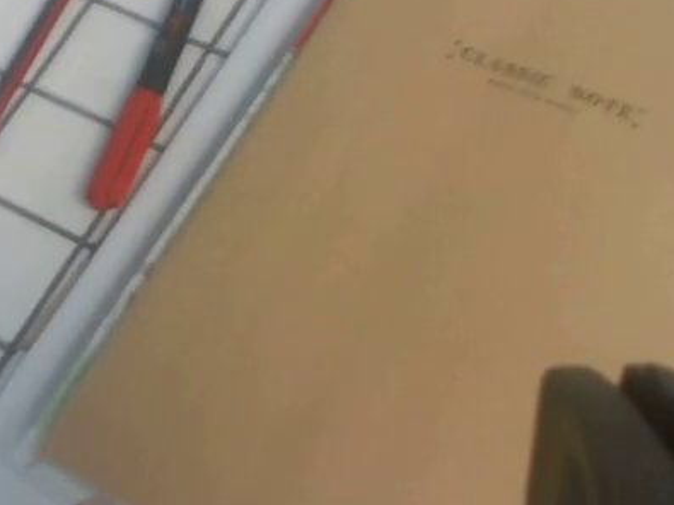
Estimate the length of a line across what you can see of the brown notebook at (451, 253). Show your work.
Real size: about 12.6 cm
Opposite edges: (248, 132), (630, 361)
Size in pixels = sqrt((630 - 248)^2 + (361 - 132)^2) = 445 px
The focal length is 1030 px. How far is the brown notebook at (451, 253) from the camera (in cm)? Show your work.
Depth = focal length * real size / size in pixels = 1030 * 12.6 / 445 = 29.2 cm
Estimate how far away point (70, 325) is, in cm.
31.5
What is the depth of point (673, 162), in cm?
29.2
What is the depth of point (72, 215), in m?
0.33
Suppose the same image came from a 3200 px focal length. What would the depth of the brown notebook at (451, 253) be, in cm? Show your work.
Depth = focal length * real size / size in pixels = 3200 * 12.6 / 445 = 90.6 cm
